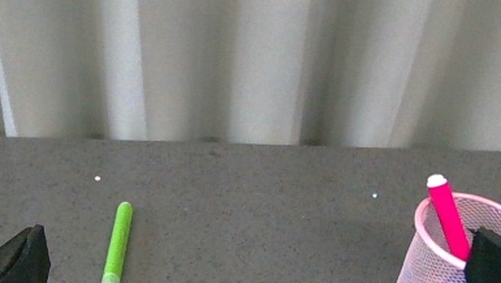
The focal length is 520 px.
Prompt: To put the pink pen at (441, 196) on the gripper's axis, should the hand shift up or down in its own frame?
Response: down

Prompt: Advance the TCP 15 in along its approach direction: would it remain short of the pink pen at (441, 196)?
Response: no

